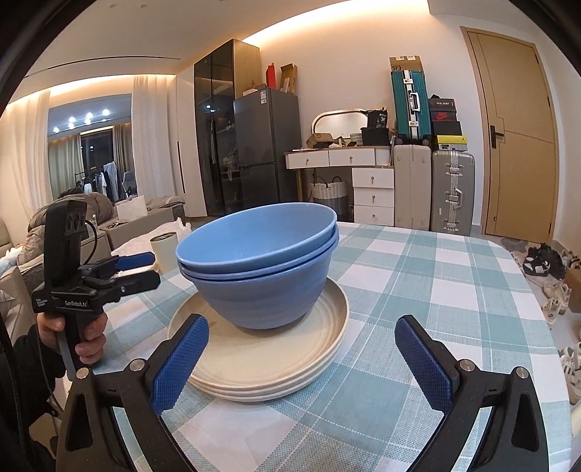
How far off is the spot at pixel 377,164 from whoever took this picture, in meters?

1.66 metres

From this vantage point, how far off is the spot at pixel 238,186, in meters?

2.64 metres

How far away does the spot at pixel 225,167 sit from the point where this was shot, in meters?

2.68 metres

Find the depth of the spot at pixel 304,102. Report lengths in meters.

2.25 metres

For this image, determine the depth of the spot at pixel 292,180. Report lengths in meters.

2.30 metres

